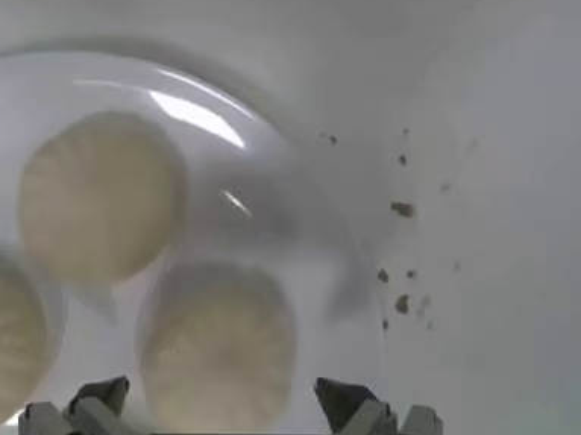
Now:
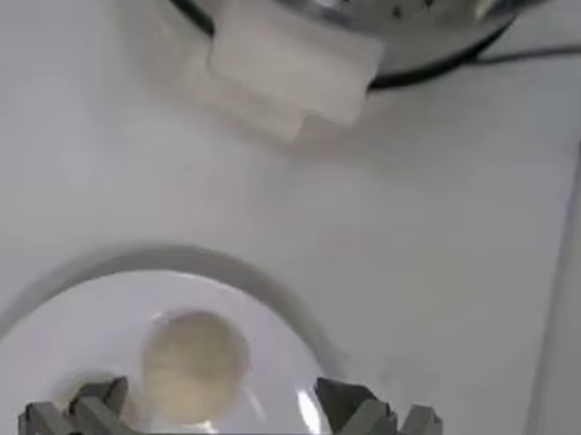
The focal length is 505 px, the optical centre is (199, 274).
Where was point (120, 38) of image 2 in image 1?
out of view
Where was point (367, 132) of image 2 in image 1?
out of view
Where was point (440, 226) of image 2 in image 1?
out of view
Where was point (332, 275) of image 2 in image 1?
[286, 29]
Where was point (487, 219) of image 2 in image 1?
out of view
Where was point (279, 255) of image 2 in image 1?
[199, 17]
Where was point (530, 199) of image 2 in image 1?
out of view
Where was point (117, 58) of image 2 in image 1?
out of view
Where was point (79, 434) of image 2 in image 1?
on the gripper
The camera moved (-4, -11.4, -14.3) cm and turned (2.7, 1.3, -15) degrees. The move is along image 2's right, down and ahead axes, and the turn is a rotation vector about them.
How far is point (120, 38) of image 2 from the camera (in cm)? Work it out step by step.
Match in image 1: out of view, so can't triangulate
Depth ≈ 42.8 cm
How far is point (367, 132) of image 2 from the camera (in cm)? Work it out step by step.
Match in image 1: out of view, so can't triangulate
Depth ≈ 45.7 cm
